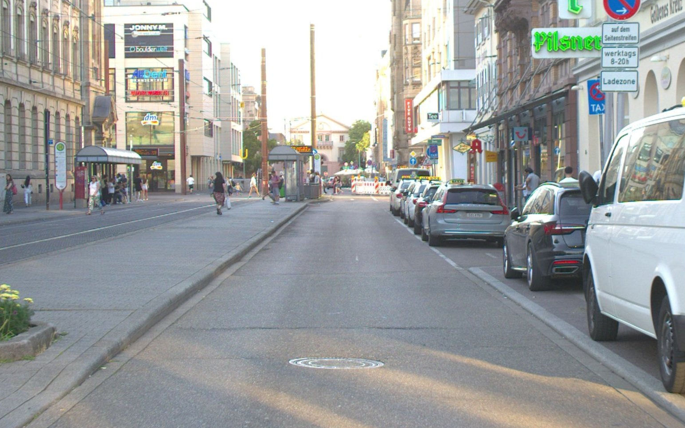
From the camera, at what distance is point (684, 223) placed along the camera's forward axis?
1001cm

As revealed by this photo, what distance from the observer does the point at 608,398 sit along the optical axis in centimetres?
1001

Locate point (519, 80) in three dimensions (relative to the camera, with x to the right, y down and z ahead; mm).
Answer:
(7690, -5775, 65980)

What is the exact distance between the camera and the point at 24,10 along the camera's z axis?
7818 cm

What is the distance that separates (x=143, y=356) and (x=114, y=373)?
108 centimetres

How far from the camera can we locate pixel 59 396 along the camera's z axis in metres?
10.1

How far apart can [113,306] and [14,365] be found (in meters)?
3.89

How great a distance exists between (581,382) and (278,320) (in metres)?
5.06

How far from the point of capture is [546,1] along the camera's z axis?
54.1 meters

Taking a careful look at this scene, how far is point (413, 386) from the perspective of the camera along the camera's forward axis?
34.9 feet

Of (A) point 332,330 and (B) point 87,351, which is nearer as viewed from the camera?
(B) point 87,351

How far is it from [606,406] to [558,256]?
9.21 m

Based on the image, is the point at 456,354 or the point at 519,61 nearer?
the point at 456,354

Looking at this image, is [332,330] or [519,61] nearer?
[332,330]

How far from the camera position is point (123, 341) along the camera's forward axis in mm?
12763

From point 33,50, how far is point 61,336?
69106 millimetres

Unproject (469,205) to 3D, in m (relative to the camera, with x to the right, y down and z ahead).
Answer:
(2.86, -0.19, 34.03)

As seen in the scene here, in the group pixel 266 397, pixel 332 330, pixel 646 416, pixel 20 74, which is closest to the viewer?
pixel 646 416

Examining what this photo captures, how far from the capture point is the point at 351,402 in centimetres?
986

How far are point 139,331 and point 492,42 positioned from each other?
65610 millimetres

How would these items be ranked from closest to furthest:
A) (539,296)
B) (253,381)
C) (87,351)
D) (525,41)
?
(253,381), (87,351), (539,296), (525,41)

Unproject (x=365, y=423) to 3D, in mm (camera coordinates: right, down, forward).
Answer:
(136, 1240, 9047)

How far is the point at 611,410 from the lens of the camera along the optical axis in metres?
9.60
